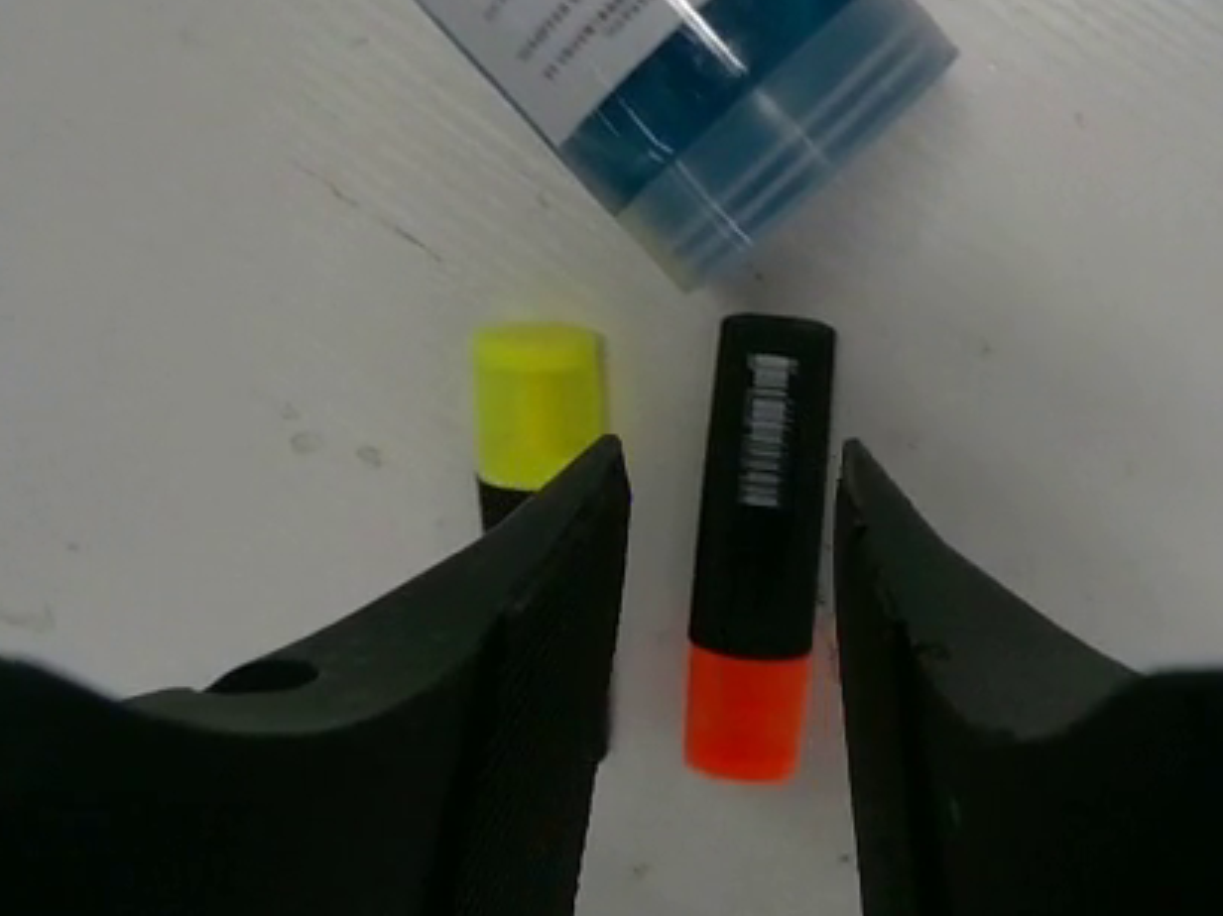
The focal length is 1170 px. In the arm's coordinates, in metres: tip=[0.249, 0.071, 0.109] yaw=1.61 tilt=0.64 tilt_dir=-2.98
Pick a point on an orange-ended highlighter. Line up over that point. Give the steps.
Orange-ended highlighter: pixel (751, 709)
Spot straight below the gripper: (793, 296)
Error right in the picture ≈ -0.008 m
Error up in the picture ≈ -0.090 m
Picture right, in the arm's axes = (cos(yaw), sin(yaw)) = (cos(1.61), sin(1.61)) = (-0.039, 0.999)
Picture up, in the arm's axes = (-sin(yaw), cos(yaw)) = (-0.999, -0.039)
Move = error right * picture right + error up * picture up = -0.008 * (-0.039, 0.999) + (-0.090) * (-0.999, -0.039) = (0.090, -0.004) m
Goal = tip + move = (0.249, 0.071) + (0.090, -0.004) = (0.339, 0.067) m
Length of the move = sqrt(0.090^2 + (-0.004)^2) = 0.090 m
Already lined up (within 0.02 m)? 0.090 >= 0.02, so no
